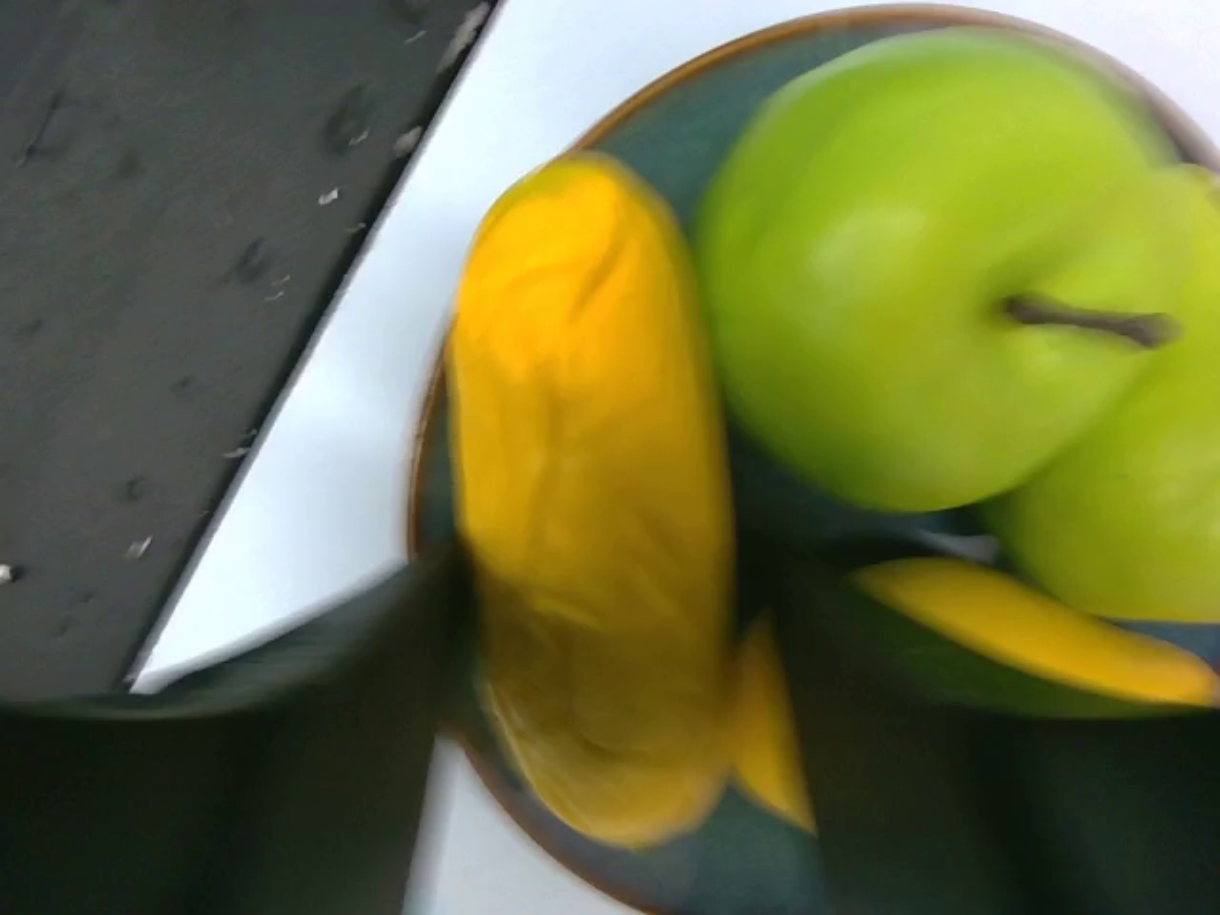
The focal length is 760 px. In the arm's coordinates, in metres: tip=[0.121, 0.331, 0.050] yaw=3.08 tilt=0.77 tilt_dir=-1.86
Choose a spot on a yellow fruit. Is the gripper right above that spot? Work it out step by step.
Yellow fruit: at (593, 479)
Going straight down, the gripper lands at: (606, 538)
Gap right in the image ≈ -0.007 m
Gap up in the image ≈ 0.017 m
Image right, in the arm's axes = (cos(yaw), sin(yaw)) = (cos(3.08), sin(3.08)) = (-0.998, 0.062)
Image up, in the arm's axes = (-sin(yaw), cos(yaw)) = (-0.062, -0.998)
Move = gap right · image right + gap up · image up = -0.007 · (-0.998, 0.062) + 0.017 · (-0.062, -0.998) = (0.006, -0.017) m
Target = tip + move = (0.121, 0.331) + (0.006, -0.017) = (0.127, 0.314) m
Length of the move = √(0.006² + (-0.017)²) = 0.018 m
Lined up (within 0.02 m)? 0.018 < 0.02, so yes
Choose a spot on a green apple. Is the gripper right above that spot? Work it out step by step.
Green apple: at (896, 267)
Going straight down, the gripper lands at: (606, 538)
Gap right in the image ≈ 0.033 m
Gap up in the image ≈ 0.048 m
Image right, in the arm's axes = (cos(yaw), sin(yaw)) = (cos(3.08), sin(3.08)) = (-0.998, 0.062)
Image up, in the arm's axes = (-sin(yaw), cos(yaw)) = (-0.062, -0.998)
Move = gap right · image right + gap up · image up = 0.033 · (-0.998, 0.062) + 0.048 · (-0.062, -0.998) = (-0.036, -0.046) m
Target = tip + move = (0.121, 0.331) + (-0.036, -0.046) = (0.085, 0.285) m
Length of the move = √((-0.036)² + (-0.046)²) = 0.058 m
Lined up (within 0.02 m)? 0.058 ≥ 0.02, so no
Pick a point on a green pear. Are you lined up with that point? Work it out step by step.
Green pear: at (1125, 517)
Going straight down, the gripper lands at: (606, 538)
Gap right in the image ≈ 0.088 m
Gap up in the image ≈ 0.006 m
Image right, in the arm's axes = (cos(yaw), sin(yaw)) = (cos(3.08), sin(3.08)) = (-0.998, 0.062)
Image up, in the arm's axes = (-sin(yaw), cos(yaw)) = (-0.062, -0.998)
Move = gap right · image right + gap up · image up = 0.088 · (-0.998, 0.062) + 0.006 · (-0.062, -0.998) = (-0.088, -0.001) m
Target = tip + move = (0.121, 0.331) + (-0.088, -0.001) = (0.033, 0.330) m
Length of the move = √((-0.088)² + (-0.001)²) = 0.088 m
Lined up (within 0.02 m)? 0.088 ≥ 0.02, so no
